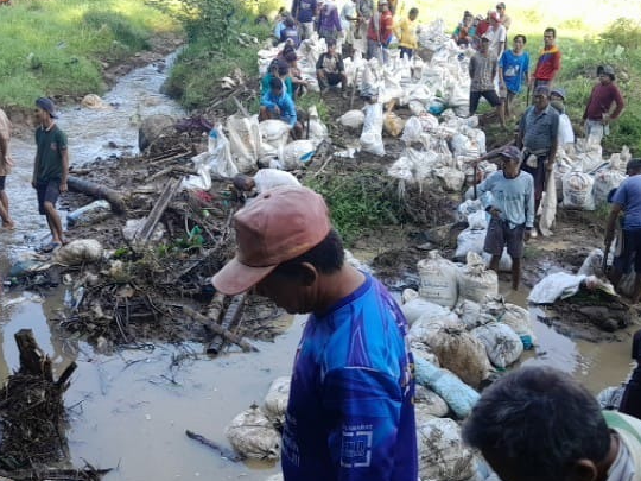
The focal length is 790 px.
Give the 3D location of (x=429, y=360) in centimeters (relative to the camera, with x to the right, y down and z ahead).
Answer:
(77, 85, 577)

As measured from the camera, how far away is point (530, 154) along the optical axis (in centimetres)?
861

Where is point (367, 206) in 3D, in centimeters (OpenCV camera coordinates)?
(52, -39, 894)

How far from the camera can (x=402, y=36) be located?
1529 cm

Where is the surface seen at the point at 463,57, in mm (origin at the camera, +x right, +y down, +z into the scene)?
(2595, -3340, 14635)

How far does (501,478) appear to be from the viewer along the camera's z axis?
1.63 metres

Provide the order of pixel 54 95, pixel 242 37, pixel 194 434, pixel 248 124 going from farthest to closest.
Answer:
pixel 242 37 > pixel 54 95 > pixel 248 124 > pixel 194 434

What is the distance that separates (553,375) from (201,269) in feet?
19.9

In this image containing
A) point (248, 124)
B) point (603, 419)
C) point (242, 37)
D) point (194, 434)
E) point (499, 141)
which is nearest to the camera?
point (603, 419)

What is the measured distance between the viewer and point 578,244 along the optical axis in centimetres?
892

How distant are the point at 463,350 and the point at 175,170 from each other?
5.18 meters

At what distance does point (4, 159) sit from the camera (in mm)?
7937

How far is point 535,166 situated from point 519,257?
141cm

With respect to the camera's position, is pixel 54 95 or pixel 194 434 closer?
pixel 194 434

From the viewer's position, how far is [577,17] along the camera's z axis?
21.5 m

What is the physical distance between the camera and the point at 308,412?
77.3 inches

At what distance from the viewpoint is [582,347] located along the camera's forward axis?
22.6ft

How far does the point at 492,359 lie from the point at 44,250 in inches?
180

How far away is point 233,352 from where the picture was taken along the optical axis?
651 centimetres

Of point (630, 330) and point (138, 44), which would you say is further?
point (138, 44)

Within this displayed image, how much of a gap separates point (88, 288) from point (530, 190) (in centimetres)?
408

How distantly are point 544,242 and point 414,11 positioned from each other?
7530mm

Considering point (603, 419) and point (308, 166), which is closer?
point (603, 419)
